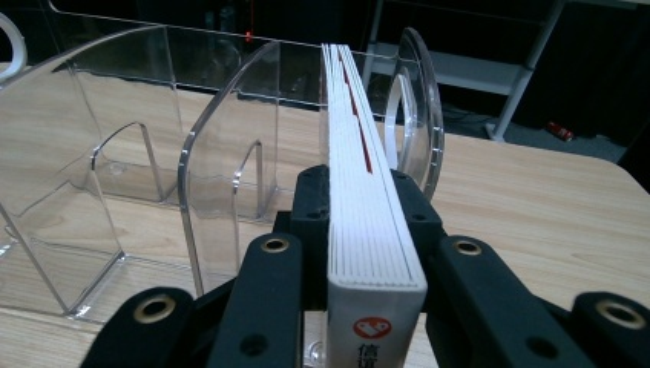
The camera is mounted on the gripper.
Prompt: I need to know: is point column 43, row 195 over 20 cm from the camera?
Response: no

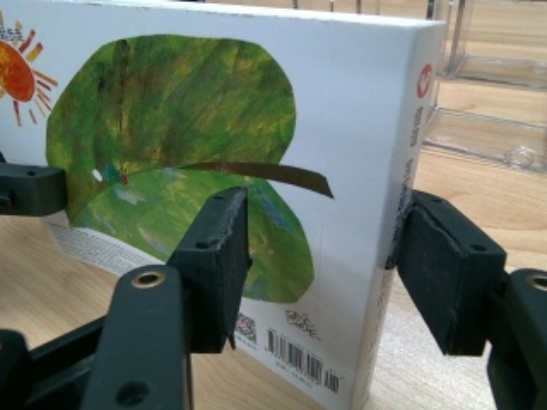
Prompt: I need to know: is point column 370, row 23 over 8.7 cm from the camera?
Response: no

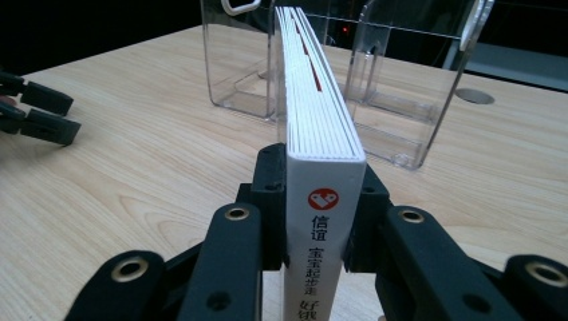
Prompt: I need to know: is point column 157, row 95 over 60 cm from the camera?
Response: no

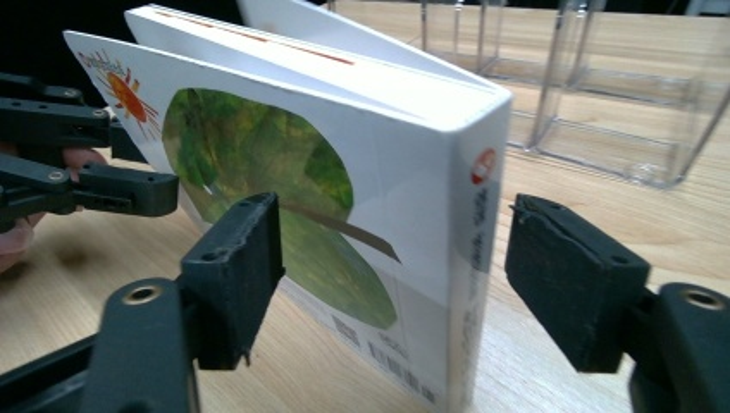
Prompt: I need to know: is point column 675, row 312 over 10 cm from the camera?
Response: no

